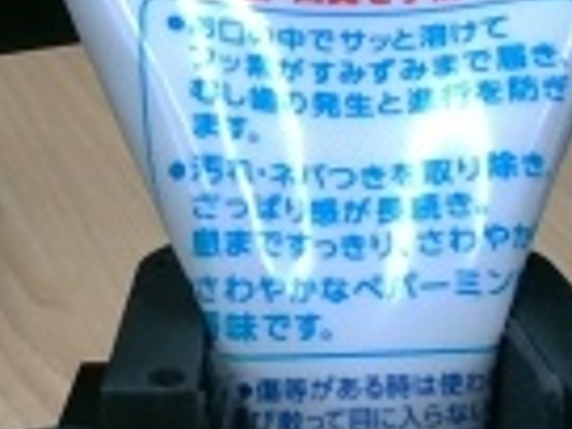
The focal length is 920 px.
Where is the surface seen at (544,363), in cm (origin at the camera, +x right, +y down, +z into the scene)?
(2.1, 1.2, 7.6)

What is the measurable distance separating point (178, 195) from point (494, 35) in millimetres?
30

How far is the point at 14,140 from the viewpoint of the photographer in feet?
1.623

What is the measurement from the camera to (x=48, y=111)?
522 millimetres

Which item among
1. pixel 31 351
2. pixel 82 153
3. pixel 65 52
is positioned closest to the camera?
pixel 31 351

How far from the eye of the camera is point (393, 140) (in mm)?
79

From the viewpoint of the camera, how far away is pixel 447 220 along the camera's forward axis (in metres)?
0.080

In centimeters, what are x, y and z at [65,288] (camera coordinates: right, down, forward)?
(-10.1, 3.4, 41.4)

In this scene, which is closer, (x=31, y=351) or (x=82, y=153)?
(x=31, y=351)

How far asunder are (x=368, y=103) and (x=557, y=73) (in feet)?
0.055

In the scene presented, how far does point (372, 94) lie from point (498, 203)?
15 mm

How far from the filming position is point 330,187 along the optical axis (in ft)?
0.258

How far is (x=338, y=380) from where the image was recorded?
0.080 meters

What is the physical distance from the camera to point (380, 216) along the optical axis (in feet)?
0.260

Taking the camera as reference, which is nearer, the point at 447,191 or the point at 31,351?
the point at 447,191

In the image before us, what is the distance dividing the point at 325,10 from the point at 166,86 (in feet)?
0.049

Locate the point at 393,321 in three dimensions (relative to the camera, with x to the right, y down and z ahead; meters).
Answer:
(0.009, 0.009, 0.080)

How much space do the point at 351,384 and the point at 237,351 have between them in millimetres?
10

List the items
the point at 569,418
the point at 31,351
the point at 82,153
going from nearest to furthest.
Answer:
1. the point at 569,418
2. the point at 31,351
3. the point at 82,153

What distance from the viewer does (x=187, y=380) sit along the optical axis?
72 mm

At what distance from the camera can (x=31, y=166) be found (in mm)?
482

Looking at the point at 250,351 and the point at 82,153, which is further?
the point at 82,153
